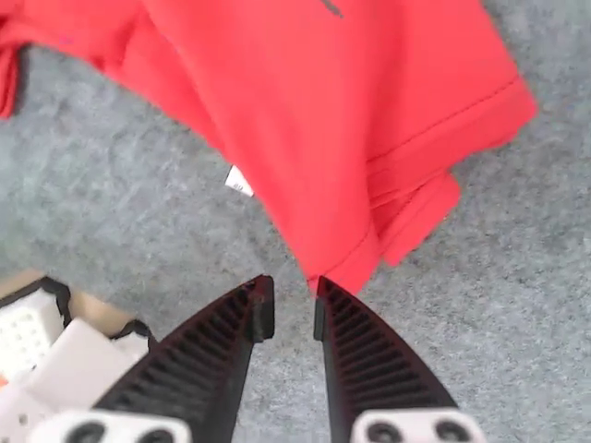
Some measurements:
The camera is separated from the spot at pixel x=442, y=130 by 6 in.
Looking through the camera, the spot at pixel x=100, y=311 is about 10 in away.
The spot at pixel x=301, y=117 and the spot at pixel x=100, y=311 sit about 7 in from each other.
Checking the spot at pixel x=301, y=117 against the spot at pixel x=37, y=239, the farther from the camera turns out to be the spot at pixel x=37, y=239.
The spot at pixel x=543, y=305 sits 9 in from the camera.
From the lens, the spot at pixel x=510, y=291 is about 9 in away.
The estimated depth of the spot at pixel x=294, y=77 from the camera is 6 in.
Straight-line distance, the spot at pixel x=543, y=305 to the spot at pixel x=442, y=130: 5 in.
